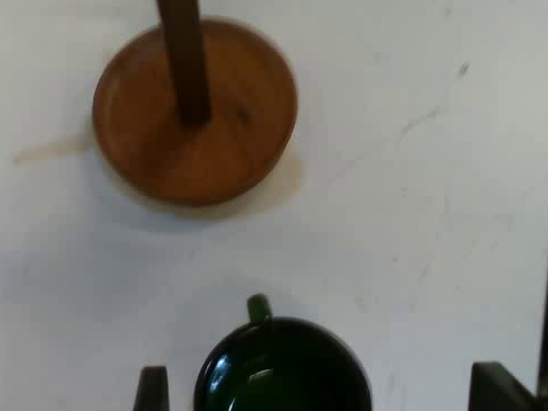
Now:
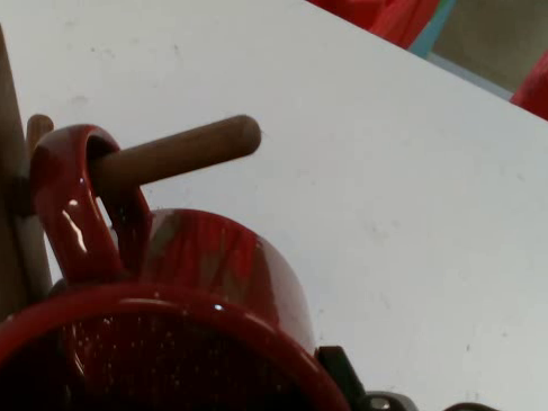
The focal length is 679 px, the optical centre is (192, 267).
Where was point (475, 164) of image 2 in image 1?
out of view
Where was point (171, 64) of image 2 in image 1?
out of view
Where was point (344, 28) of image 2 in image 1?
out of view
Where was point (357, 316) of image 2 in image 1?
out of view
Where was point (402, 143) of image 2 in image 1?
out of view
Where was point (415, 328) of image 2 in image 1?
out of view
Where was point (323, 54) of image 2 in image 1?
out of view
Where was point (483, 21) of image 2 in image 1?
out of view
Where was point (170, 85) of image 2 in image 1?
out of view
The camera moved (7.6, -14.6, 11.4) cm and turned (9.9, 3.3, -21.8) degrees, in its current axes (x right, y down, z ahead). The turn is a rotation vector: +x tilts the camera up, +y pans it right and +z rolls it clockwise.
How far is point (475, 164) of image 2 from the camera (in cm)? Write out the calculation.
Same point in image 1: out of view, so can't triangulate
Estimated depth ≈ 55.8 cm
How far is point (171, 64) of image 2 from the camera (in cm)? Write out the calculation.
Same point in image 1: out of view, so can't triangulate
Estimated depth ≈ 58.2 cm
